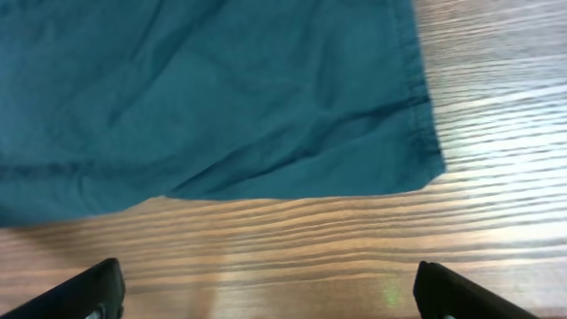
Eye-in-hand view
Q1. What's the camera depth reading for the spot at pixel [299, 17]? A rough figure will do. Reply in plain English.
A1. Depth: 0.18 m.

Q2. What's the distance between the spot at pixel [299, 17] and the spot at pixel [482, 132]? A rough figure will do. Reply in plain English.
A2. That's roughly 0.14 m.

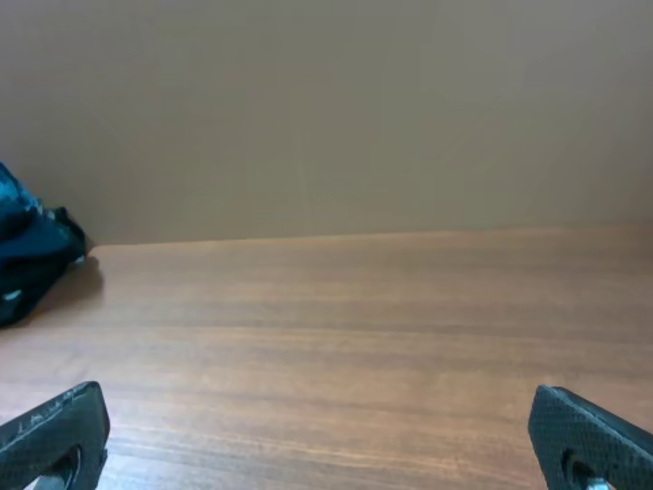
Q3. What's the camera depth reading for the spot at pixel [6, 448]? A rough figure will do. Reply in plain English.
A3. Depth: 0.07 m.

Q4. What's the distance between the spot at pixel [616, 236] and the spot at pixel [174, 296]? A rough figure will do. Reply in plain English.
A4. That's roughly 0.55 m.

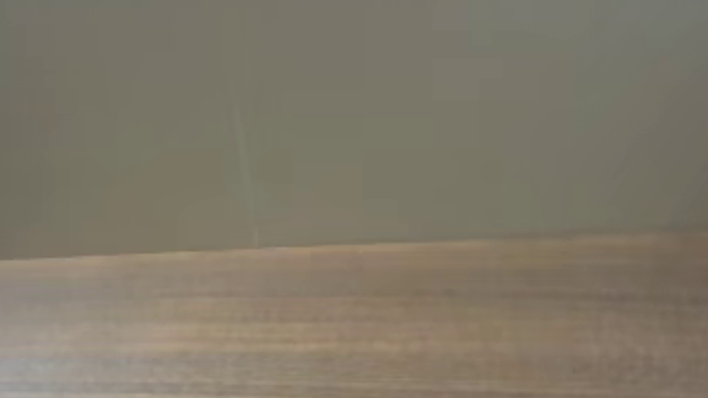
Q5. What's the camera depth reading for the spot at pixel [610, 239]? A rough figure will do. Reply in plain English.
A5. Depth: 0.59 m.

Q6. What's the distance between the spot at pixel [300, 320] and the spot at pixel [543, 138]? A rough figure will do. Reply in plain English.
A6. That's roughly 0.24 m.

